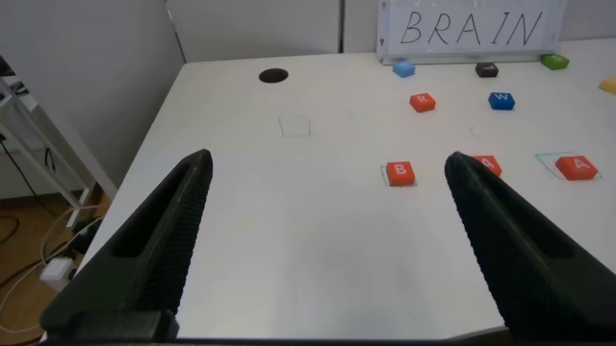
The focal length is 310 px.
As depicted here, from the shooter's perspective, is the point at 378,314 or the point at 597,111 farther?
the point at 597,111

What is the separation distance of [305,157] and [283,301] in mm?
208

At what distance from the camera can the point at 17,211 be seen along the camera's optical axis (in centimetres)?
138.1

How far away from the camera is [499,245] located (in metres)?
0.093

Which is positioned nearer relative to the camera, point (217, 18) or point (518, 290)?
point (518, 290)

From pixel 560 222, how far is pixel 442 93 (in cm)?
27.8

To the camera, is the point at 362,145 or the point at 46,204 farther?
the point at 46,204

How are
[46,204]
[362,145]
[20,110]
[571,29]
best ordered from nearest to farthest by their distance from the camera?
[362,145]
[571,29]
[20,110]
[46,204]

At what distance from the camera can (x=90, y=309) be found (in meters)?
0.066

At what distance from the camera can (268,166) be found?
0.437 meters

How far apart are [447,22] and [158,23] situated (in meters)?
0.597

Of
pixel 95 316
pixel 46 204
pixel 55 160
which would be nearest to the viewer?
pixel 95 316

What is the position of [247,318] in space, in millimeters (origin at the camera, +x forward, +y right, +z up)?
(293, -52, -139)

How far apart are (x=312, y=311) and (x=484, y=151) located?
12.96 inches

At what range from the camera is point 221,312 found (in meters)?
0.298

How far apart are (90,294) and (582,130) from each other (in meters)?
0.615

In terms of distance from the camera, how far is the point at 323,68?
62.5cm

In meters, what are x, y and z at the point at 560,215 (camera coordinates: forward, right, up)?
(0.357, 0.300, -0.051)

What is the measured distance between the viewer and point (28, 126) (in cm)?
107.4

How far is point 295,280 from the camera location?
1.045 feet

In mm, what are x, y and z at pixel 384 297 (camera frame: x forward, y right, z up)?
(301, 80, -122)

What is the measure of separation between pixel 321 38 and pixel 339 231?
45.5 centimetres

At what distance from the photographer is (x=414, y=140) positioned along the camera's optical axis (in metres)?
0.460
